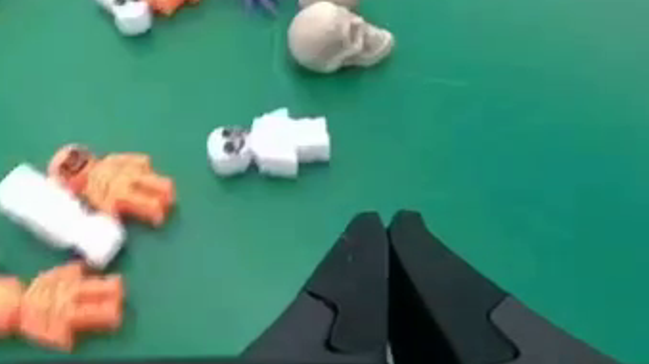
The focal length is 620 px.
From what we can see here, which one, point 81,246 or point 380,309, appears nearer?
point 380,309

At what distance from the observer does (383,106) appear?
0.183m

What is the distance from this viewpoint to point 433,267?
0.083m

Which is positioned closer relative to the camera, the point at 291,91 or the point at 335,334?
the point at 335,334

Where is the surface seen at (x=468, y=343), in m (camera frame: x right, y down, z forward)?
(0.015, 0.016, 0.064)

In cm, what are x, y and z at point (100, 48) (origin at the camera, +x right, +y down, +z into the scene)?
(-7.2, -4.3, 19.7)

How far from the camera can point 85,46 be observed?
0.650 ft

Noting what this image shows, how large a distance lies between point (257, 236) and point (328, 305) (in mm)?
89

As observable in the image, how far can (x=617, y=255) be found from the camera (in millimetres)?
158

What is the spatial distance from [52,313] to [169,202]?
0.038 metres

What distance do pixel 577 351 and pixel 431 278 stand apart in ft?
0.071

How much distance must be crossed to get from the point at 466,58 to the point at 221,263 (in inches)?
3.95

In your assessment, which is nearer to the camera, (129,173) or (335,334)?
(335,334)

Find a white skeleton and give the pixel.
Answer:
(268, 144)

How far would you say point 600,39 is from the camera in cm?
19.8

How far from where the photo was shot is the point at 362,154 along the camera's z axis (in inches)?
6.79

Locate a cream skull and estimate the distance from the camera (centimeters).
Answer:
(339, 37), 18.5 centimeters

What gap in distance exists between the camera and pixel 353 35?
18.9 cm

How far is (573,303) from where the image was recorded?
0.151 metres
